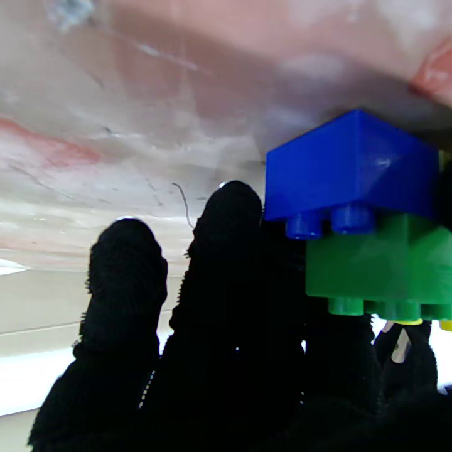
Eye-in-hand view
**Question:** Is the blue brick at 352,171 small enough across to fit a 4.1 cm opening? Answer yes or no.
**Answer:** yes

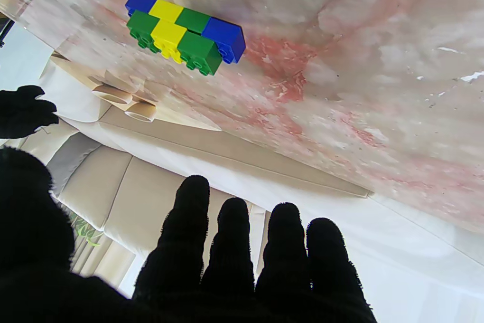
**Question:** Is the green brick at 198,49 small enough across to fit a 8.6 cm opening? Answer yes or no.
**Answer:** yes

